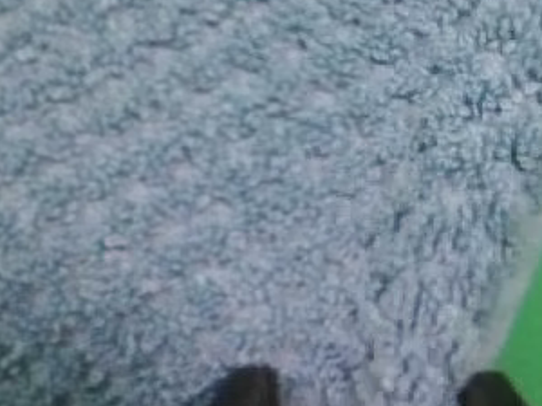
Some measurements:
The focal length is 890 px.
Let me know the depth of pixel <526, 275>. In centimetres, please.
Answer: 12.2 centimetres from the camera.
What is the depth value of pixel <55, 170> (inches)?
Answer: Close to 5.2 inches.
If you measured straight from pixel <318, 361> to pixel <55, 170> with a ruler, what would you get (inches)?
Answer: They're about 1.8 inches apart.
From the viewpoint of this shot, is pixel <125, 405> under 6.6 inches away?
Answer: Yep.
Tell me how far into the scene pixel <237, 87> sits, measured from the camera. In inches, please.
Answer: Roughly 5.0 inches from the viewpoint.
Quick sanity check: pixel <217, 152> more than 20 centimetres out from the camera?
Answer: Nope.
